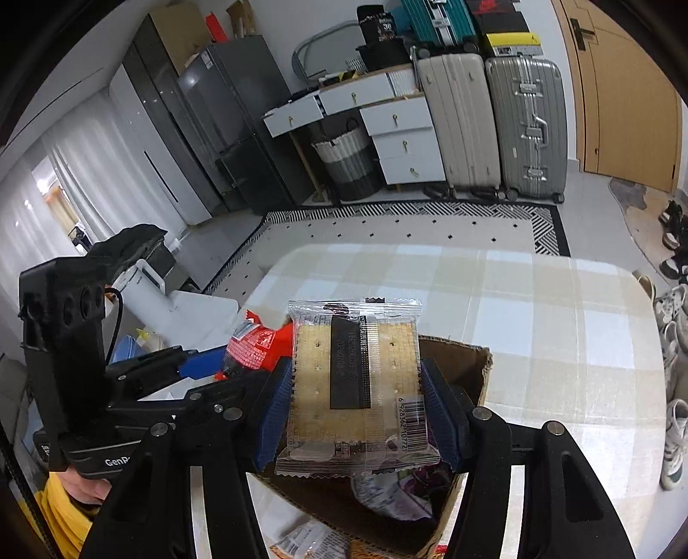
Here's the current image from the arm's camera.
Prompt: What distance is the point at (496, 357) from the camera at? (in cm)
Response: 28.6 centimeters

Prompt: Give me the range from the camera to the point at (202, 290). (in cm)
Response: 187.7 centimeters

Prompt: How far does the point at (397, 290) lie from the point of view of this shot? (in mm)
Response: 420 millimeters

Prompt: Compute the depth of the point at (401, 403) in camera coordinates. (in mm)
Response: 104 millimeters

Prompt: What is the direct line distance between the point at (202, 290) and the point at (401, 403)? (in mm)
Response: 2179 millimeters

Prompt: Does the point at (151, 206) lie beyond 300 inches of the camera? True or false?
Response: false

